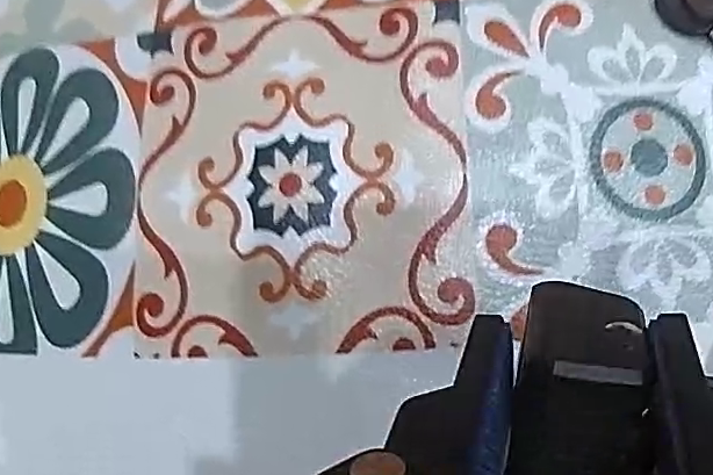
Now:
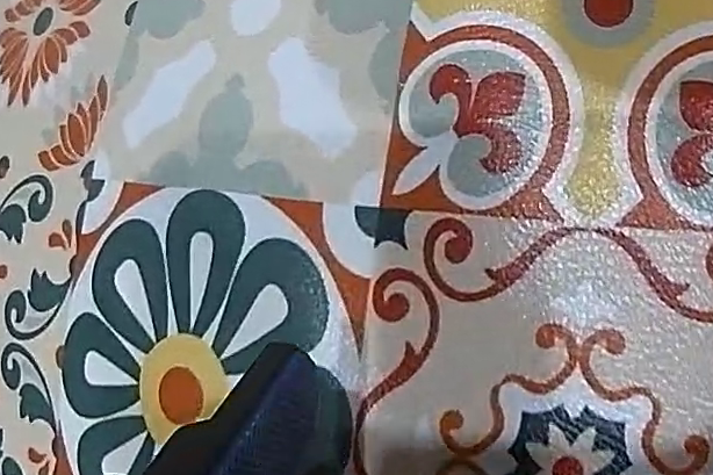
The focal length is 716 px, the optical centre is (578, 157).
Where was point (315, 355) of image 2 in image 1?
[108, 142]
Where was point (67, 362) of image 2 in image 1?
out of view
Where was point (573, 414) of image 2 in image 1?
[290, 140]
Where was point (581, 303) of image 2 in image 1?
[292, 64]
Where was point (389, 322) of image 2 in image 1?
[160, 105]
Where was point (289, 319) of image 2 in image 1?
[90, 121]
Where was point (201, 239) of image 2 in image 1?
[27, 84]
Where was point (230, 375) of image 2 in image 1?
[47, 176]
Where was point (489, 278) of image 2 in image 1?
[229, 59]
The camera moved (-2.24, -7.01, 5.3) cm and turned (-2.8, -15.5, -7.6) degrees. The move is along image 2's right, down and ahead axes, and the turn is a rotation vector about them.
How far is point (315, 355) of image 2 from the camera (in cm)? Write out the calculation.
Match in image 1: (108, 142)
Lens distortion: too large to triangulate
Depth by eye ≈ 14.3 cm
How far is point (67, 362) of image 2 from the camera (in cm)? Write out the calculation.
Match in image 1: out of view, so can't triangulate
Depth by eye ≈ 15.0 cm
